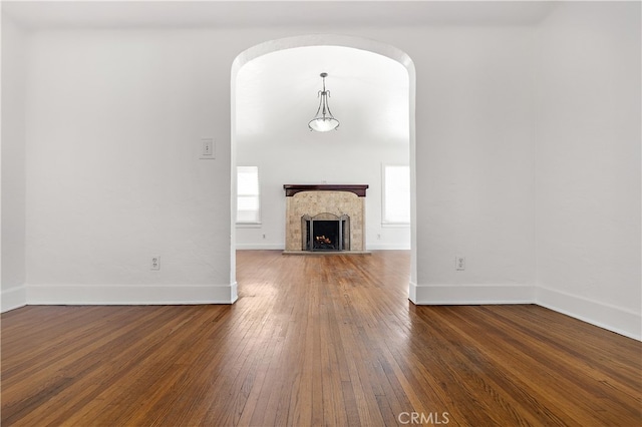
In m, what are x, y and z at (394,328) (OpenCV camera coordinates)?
(0.44, 0.69, 1.96)

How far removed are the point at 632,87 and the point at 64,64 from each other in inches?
155

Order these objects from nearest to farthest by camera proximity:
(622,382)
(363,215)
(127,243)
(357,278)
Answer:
(622,382) < (127,243) < (357,278) < (363,215)

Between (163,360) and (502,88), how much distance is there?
9.70 feet

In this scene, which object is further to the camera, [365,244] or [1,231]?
[365,244]

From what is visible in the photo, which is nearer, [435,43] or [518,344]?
[518,344]

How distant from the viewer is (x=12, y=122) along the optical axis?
97.4 inches

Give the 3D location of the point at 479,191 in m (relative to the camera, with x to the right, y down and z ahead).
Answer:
(1.26, -0.17, 2.59)

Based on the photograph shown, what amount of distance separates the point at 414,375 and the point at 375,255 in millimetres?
5178

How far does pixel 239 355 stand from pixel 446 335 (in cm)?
114

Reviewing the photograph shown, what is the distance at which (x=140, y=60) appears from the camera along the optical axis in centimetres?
262

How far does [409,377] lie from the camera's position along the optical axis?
4.37 feet

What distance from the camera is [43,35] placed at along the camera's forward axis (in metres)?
2.61

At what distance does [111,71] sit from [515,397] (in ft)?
10.9

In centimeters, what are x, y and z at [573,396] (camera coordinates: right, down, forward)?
(92, 67, 119)

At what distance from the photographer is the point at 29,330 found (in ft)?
6.37

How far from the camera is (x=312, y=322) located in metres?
2.07

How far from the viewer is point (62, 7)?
2.39m

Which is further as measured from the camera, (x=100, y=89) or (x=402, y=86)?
(x=402, y=86)

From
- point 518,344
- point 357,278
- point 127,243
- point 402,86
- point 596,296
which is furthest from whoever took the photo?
point 402,86

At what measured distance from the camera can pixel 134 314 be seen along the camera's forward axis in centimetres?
228

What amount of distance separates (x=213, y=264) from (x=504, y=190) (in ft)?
7.78

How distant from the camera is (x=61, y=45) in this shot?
2.61 meters
